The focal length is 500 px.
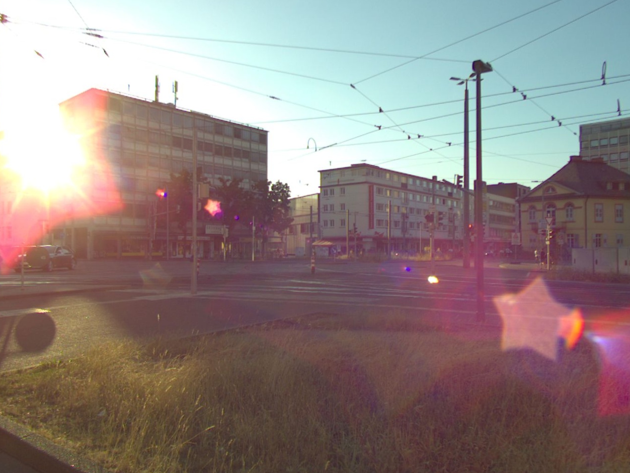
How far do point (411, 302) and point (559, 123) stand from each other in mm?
9059

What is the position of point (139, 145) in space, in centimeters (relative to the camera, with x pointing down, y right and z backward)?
(-1115, -2222, -6110)

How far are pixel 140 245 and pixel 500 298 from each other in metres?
54.2

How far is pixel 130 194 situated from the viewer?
196 ft

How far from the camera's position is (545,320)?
9.24m

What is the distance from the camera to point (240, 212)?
70387mm

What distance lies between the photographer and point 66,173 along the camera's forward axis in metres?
60.2

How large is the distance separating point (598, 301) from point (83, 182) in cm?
5670

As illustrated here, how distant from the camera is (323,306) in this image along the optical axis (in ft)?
37.0

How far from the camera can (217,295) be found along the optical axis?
13576 millimetres

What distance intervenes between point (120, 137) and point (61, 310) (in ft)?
177

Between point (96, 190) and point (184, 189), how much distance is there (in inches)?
402

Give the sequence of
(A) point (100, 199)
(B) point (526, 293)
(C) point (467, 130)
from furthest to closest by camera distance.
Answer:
(A) point (100, 199)
(C) point (467, 130)
(B) point (526, 293)

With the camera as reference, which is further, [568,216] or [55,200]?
[568,216]

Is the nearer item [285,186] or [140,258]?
[140,258]

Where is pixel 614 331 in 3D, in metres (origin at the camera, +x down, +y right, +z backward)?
(1.49, 4.84, -8.42)

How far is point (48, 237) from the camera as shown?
63180mm

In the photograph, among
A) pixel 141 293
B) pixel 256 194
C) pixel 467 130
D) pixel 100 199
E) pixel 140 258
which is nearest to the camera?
pixel 141 293

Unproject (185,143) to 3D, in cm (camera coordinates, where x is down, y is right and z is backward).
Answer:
(-1226, -1783, -6637)

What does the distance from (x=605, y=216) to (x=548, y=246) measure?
8400 millimetres

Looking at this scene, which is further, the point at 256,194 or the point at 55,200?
the point at 256,194

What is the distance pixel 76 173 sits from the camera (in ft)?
192

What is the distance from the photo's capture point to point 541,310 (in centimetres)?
1074
